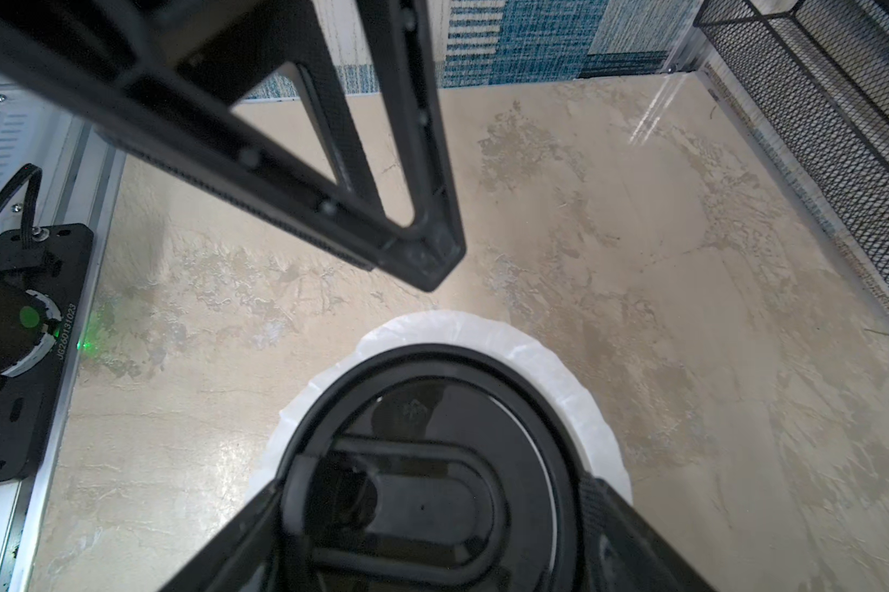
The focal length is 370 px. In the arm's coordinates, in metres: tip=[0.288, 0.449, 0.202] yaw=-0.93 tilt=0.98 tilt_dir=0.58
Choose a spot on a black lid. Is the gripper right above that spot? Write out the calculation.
Black lid: at (430, 414)
Spot straight below the gripper: (440, 505)
Offset right in the picture: about -0.003 m
Offset up in the picture: about 0.021 m
Picture right, in the arm's axes = (cos(yaw), sin(yaw)) = (cos(-0.93), sin(-0.93)) = (0.598, -0.802)
Picture up, in the arm's axes = (-sin(yaw), cos(yaw)) = (0.802, 0.598)
Move = offset right * picture right + offset up * picture up = -0.003 * (0.598, -0.802) + 0.021 * (0.802, 0.598) = (0.015, 0.015) m
Target = tip + move = (0.288, 0.449) + (0.015, 0.015) = (0.303, 0.464) m
Length of the move = sqrt(0.015^2 + 0.015^2) = 0.021 m
Lined up (within 0.02 m)? 0.021 >= 0.02, so no
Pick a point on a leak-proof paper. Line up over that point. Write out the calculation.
Leak-proof paper: at (446, 327)
Spot straight below the gripper: (440, 505)
Offset right in the picture: about 0.002 m
Offset up in the picture: about 0.053 m
Picture right, in the arm's axes = (cos(yaw), sin(yaw)) = (cos(-0.93), sin(-0.93)) = (0.598, -0.802)
Picture up, in the arm's axes = (-sin(yaw), cos(yaw)) = (0.802, 0.598)
Move = offset right * picture right + offset up * picture up = 0.002 * (0.598, -0.802) + 0.053 * (0.802, 0.598) = (0.044, 0.030) m
Target = tip + move = (0.288, 0.449) + (0.044, 0.030) = (0.332, 0.479) m
Length of the move = sqrt(0.044^2 + 0.030^2) = 0.053 m
Lined up to begin with (within 0.02 m)? 0.053 >= 0.02, so no
